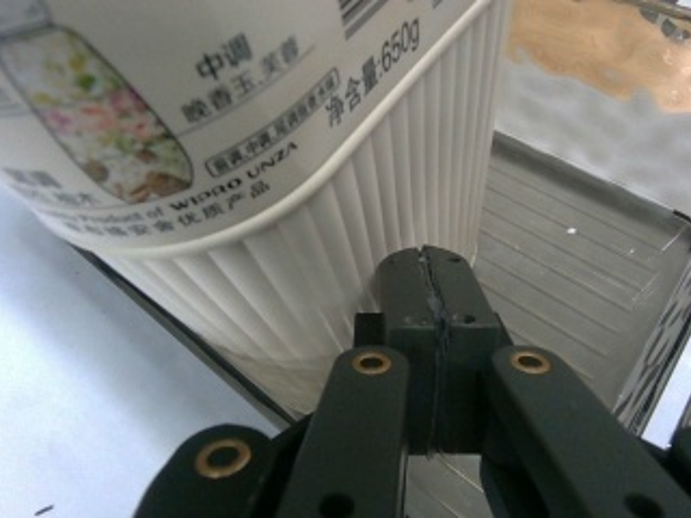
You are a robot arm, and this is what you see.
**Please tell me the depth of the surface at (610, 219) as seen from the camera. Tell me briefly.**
The surface at (610, 219) is at a depth of 0.179 metres.

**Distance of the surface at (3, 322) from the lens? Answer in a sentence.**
Seen from the camera, the surface at (3, 322) lies at a depth of 0.203 metres.

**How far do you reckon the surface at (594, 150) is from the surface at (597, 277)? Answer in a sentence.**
The vector from the surface at (594, 150) to the surface at (597, 277) has a length of 0.052 metres.

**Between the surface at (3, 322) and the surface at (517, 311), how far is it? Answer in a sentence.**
The direct distance between the surface at (517, 311) and the surface at (3, 322) works out to 0.206 metres.

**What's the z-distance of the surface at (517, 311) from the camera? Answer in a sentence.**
From the viewpoint of this photo, the surface at (517, 311) is 0.168 metres away.

